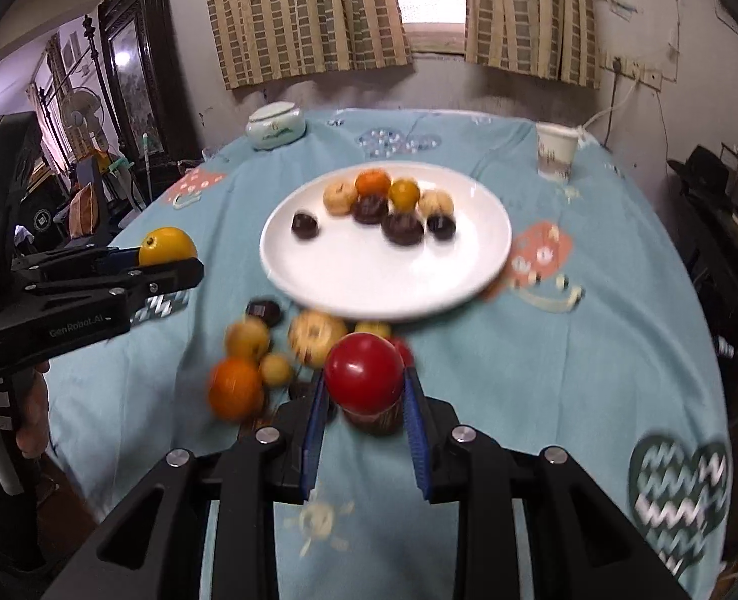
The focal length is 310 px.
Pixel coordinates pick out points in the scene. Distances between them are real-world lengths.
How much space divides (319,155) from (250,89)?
3.568 ft

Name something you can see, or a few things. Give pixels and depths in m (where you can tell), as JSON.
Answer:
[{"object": "red fruit", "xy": [365, 373], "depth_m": 0.105}, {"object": "loose fruits", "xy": [251, 361]}]

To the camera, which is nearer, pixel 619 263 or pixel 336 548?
pixel 336 548

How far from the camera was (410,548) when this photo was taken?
138mm

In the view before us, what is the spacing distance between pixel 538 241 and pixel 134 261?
14.25 inches

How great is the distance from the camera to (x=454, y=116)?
584 millimetres

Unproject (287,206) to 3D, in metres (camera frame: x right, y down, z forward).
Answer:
(-0.096, -0.111, 0.345)

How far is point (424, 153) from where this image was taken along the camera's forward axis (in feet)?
1.574

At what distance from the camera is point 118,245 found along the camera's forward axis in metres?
0.420

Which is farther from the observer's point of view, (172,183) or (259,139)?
(172,183)

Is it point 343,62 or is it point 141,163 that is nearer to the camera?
point 343,62

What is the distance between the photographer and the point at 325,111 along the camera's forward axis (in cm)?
71.7

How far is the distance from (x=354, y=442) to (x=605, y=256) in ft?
1.000

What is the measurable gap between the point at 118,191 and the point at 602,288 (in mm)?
3209

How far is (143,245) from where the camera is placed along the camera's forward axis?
0.144 metres

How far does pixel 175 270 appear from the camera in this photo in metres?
0.143

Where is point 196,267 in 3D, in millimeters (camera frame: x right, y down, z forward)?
(-99, -18, 157)

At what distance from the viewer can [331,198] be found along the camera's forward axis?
0.344m
